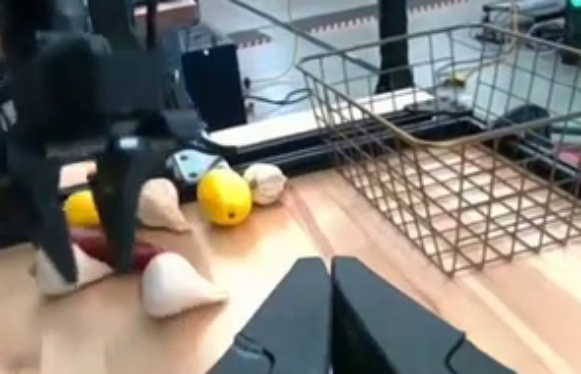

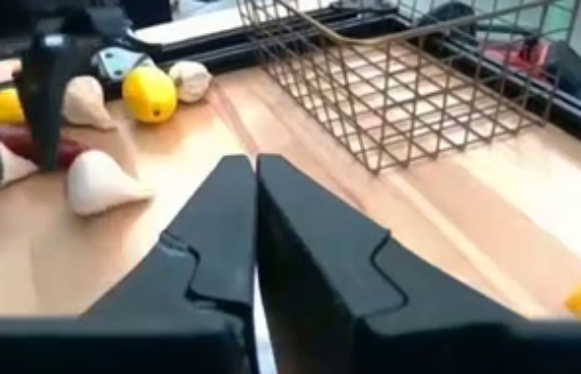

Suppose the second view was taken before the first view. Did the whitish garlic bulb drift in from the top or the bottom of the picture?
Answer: The top
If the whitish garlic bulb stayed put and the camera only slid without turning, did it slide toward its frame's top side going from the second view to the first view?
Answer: Yes
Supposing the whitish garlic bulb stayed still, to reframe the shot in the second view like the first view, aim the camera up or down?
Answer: Up
